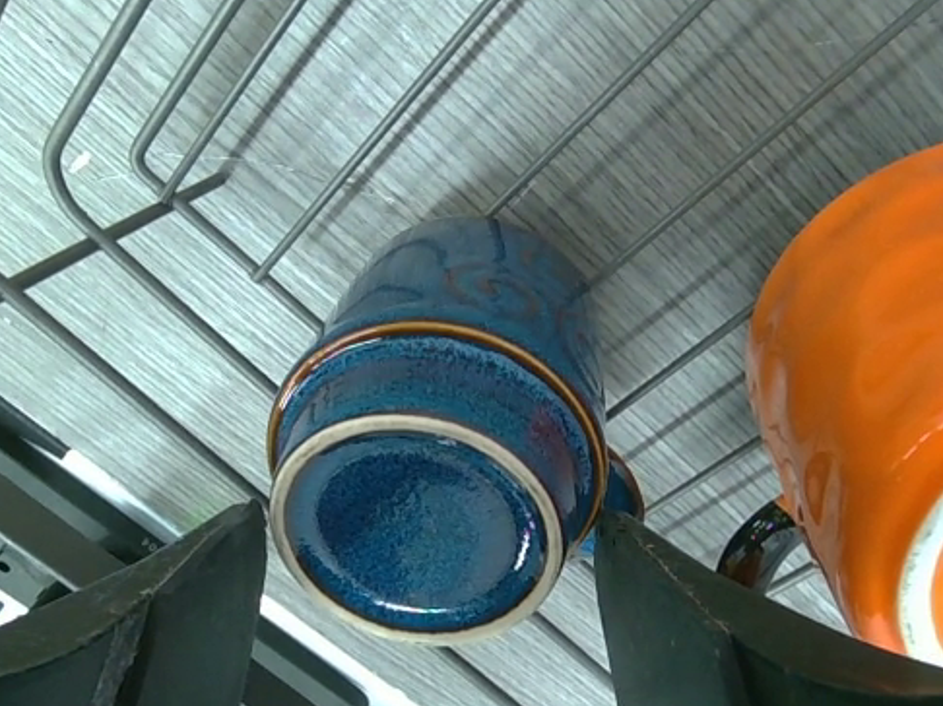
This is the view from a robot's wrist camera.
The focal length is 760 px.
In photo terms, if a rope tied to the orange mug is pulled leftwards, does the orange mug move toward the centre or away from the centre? toward the centre
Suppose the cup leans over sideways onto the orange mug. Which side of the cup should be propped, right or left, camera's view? right
